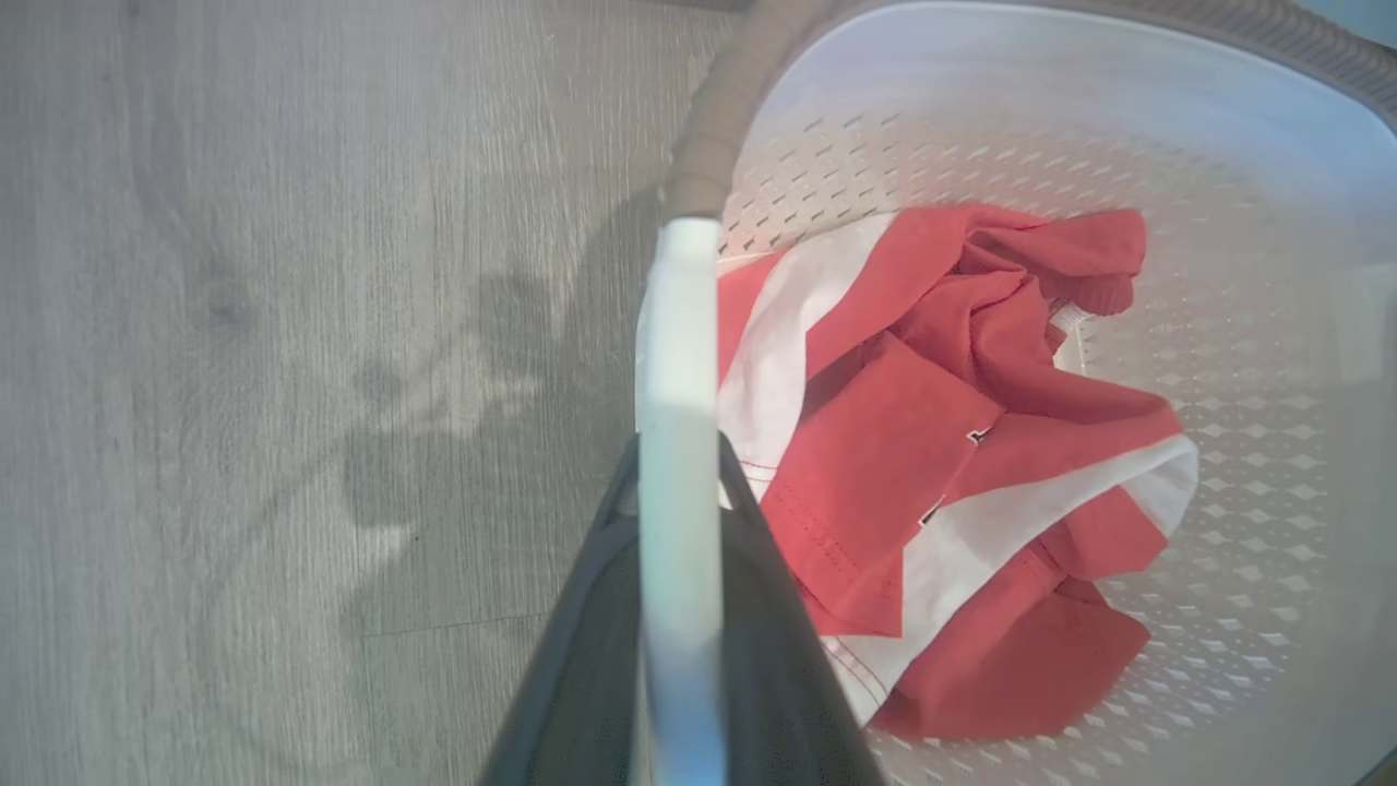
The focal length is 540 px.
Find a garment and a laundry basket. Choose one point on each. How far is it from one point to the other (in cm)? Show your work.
Garment: pixel (953, 465), depth ≈ 17.2 cm
Laundry basket: pixel (1195, 110), depth ≈ 15.6 cm
Offset in the image plane ≈ 13.1 cm
Depth offset = 17.2 − 15.6 = 1.6 cm
Straight-line distance = √(offset in the image plane² + depth offset²) = √(13.1² + 1.6²) = 13.2 cm
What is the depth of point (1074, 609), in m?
0.216
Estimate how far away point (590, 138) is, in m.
0.294
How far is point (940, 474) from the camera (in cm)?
17.3
